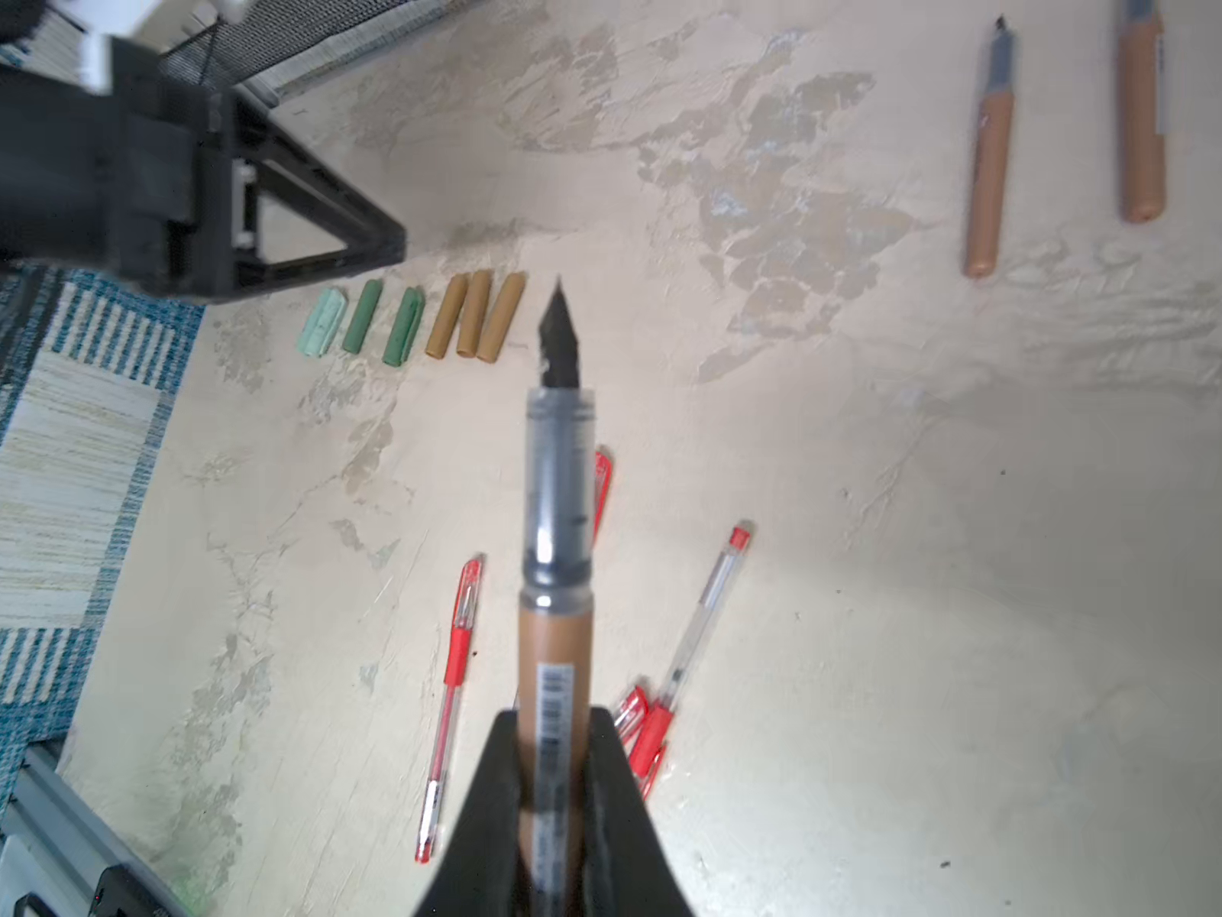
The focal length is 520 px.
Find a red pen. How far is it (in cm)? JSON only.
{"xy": [464, 606], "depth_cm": 30.1}
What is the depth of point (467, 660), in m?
0.296
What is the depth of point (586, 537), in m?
0.079
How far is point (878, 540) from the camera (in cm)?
21.8
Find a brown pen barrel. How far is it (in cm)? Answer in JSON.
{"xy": [475, 307], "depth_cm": 35.5}
